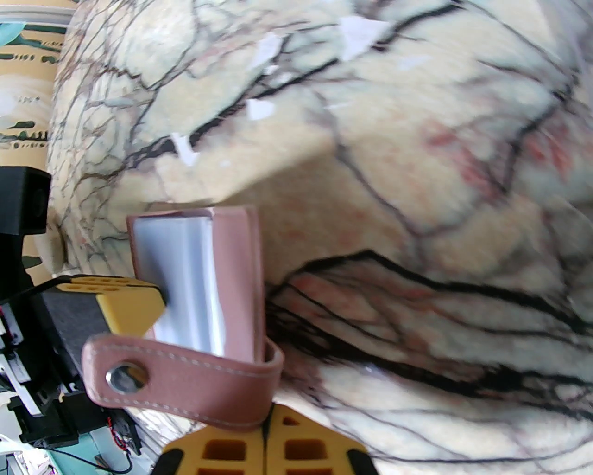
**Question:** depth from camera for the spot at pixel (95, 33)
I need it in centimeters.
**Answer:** 28.5cm.

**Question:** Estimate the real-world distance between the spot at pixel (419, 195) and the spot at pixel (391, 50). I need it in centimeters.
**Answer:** 5.4cm.

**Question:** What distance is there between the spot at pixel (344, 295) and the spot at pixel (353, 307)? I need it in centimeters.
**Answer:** 0.6cm.

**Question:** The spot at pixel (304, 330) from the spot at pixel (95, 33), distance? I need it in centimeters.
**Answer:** 42.4cm.

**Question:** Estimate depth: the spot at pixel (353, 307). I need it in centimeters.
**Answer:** 11.1cm.

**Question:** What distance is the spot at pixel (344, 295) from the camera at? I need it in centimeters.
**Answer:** 11.3cm.

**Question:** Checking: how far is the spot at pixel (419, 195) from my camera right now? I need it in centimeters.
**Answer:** 9.1cm.

